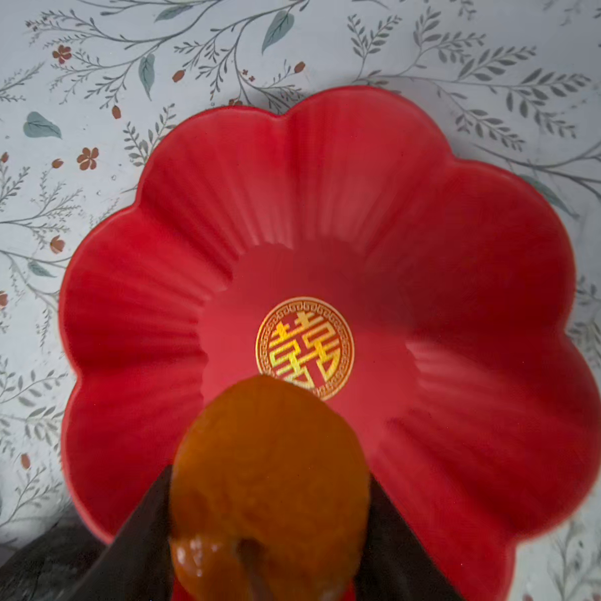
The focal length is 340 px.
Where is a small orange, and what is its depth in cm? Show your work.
Location: (270, 477)
Endpoints: (170, 488), (368, 488)
Apparent size = 368 - 170 = 198 px
Real size ~ 4.2 cm
Distance from the camera = focal length * real size / apparent size = 340 * 4.2 / 198 = 7.2 cm
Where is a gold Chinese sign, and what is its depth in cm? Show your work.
Location: (303, 343)
Endpoints: (262, 323), (352, 363)
Apparent size = sqrt((352 - 262)**2 + (363 - 323)**2) = 98 px
Real size ~ 5.9 cm
Distance from the camera = focal length * real size / apparent size = 340 * 5.9 / 98 = 20.5 cm
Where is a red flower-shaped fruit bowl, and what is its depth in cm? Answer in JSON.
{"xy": [323, 255], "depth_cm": 21.0}
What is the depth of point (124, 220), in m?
0.178
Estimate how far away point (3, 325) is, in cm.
23.1
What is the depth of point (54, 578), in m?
0.165
